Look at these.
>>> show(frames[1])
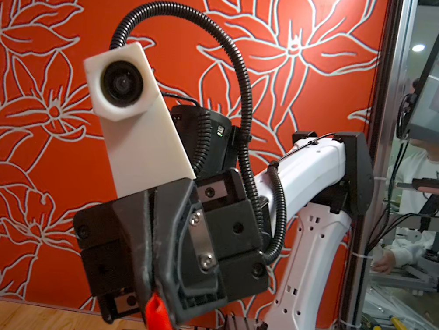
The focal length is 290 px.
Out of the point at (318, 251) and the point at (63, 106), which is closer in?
the point at (318, 251)
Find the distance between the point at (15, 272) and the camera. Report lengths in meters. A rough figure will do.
roughly 0.71 meters
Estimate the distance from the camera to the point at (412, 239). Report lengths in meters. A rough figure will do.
roughly 1.24 meters
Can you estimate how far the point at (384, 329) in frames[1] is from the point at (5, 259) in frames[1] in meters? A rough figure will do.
roughly 1.03 meters
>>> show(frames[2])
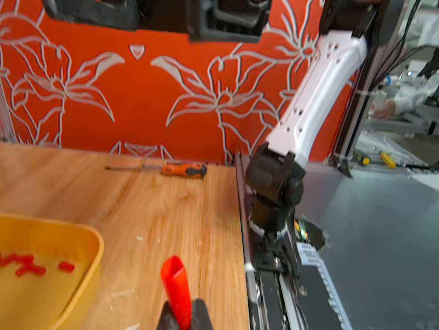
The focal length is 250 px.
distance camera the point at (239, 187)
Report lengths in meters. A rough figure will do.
roughly 0.62 meters
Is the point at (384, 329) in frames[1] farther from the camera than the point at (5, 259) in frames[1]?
yep
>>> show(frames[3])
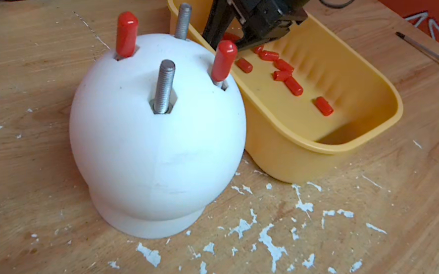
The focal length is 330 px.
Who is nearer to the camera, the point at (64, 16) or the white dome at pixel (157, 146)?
the white dome at pixel (157, 146)
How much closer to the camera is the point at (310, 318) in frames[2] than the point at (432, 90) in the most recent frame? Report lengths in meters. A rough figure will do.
0.15 meters
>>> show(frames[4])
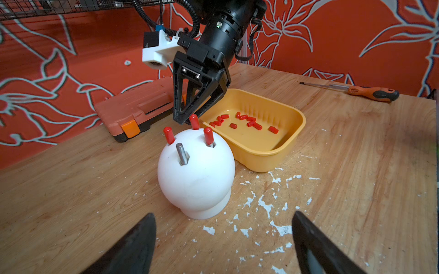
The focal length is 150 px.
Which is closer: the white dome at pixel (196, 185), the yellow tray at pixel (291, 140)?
the white dome
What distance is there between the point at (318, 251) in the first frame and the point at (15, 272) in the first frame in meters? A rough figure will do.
roughly 0.77 meters
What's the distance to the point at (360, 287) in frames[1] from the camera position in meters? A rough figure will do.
roughly 0.75 meters
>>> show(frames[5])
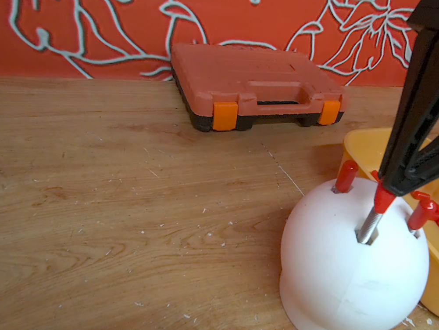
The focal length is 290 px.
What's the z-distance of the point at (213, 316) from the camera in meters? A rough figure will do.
roughly 0.25 meters
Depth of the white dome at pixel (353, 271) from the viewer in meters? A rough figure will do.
roughly 0.17 meters
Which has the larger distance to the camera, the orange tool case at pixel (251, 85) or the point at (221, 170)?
the orange tool case at pixel (251, 85)
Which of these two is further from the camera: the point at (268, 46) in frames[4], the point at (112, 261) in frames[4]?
the point at (268, 46) in frames[4]
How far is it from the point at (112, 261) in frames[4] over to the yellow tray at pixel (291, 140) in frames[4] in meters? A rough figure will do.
roughly 0.26 meters
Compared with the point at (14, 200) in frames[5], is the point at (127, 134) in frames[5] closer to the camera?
nope
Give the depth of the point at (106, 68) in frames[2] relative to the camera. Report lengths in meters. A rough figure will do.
roughly 0.67 meters
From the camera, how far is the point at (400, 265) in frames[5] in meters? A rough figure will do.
roughly 0.17 meters
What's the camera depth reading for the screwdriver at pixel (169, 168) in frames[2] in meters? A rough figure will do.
roughly 0.61 meters
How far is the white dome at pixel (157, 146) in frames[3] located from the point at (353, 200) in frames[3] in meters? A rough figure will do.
roughly 0.22 meters
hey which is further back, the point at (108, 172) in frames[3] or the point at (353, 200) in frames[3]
the point at (353, 200) in frames[3]
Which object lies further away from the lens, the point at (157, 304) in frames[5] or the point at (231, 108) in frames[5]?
the point at (231, 108) in frames[5]
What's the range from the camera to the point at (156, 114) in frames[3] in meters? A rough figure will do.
roughly 0.18 meters
